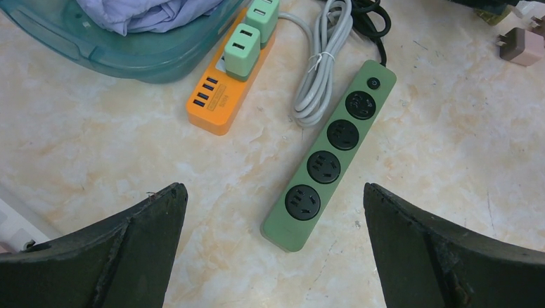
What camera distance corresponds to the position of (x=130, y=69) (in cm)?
27.4

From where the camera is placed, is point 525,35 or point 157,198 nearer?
point 157,198

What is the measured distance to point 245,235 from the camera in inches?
12.70

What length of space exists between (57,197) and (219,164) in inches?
6.63

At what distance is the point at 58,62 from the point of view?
13.96 inches

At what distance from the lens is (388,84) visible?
0.36 m

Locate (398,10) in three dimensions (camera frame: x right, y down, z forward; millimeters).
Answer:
(184, -210, 439)

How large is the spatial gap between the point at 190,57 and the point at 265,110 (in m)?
0.11

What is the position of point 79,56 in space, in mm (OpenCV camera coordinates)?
(-175, -89, 274)

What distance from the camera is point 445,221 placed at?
3.83 inches

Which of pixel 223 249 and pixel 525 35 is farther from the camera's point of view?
pixel 525 35

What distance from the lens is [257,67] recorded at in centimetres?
36.1

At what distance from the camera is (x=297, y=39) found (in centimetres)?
40.3

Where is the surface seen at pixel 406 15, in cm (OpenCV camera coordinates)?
(19.7, -20.3, 43.9)

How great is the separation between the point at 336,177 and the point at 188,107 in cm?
17.5

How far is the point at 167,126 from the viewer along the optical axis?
13.67 inches

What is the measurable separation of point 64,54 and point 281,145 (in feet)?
0.77

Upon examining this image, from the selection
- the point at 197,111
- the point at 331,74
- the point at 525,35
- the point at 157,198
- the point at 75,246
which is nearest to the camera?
the point at 75,246

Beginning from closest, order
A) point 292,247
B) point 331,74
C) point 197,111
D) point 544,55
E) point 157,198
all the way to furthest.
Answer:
point 157,198
point 292,247
point 197,111
point 331,74
point 544,55

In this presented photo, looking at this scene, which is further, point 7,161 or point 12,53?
point 12,53

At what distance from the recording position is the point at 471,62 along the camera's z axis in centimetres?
42.7

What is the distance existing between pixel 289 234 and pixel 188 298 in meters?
0.12

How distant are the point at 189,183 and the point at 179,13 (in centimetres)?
20.8
